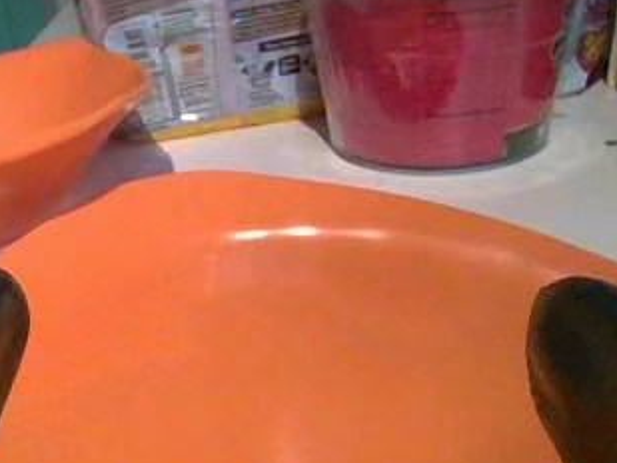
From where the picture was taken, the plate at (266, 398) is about 232 millimetres away.
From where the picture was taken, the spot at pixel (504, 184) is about 367 millimetres away.
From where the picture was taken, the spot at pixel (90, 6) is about 423 millimetres away.
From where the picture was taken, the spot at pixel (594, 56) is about 470 millimetres away.
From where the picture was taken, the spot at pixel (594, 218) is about 329 millimetres away.
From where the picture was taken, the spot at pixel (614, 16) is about 462 millimetres away.
